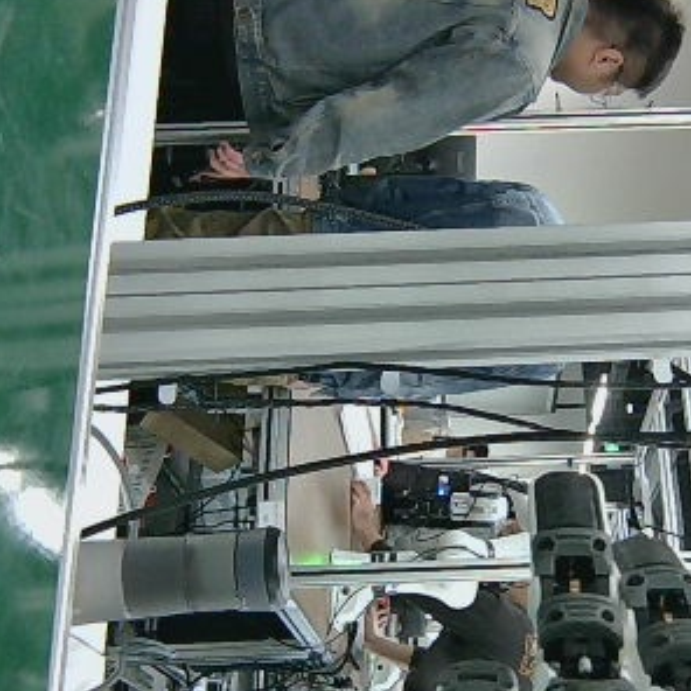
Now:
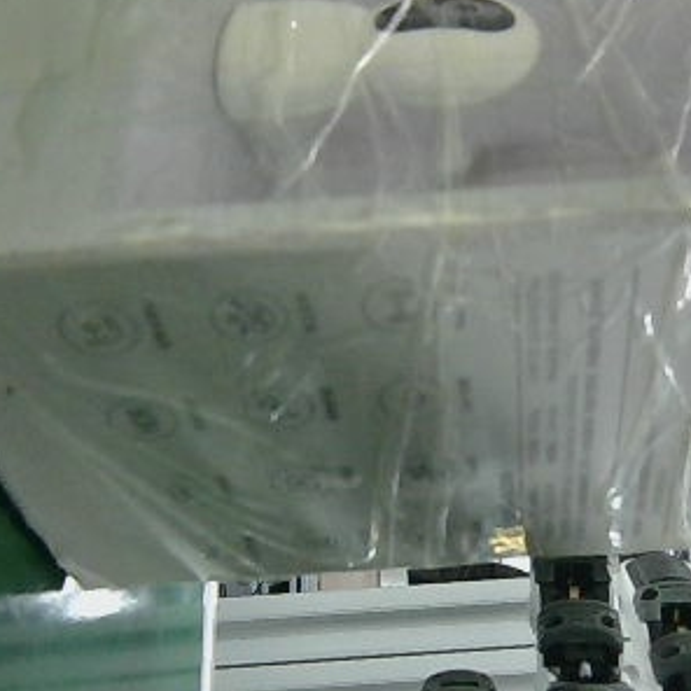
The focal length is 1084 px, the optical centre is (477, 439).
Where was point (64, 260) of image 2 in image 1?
out of view
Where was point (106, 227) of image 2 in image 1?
out of view
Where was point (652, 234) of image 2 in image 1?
out of view
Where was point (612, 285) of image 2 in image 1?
out of view
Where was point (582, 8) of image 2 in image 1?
out of view
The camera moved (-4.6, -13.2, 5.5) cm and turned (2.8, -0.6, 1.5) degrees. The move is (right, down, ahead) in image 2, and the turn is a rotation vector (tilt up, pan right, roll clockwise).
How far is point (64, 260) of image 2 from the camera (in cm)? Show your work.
In image 1: out of view, so can't triangulate
Depth by eye ≈ 11.1 cm
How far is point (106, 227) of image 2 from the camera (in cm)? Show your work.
In image 1: out of view, so can't triangulate
Depth by eye ≈ 11.2 cm
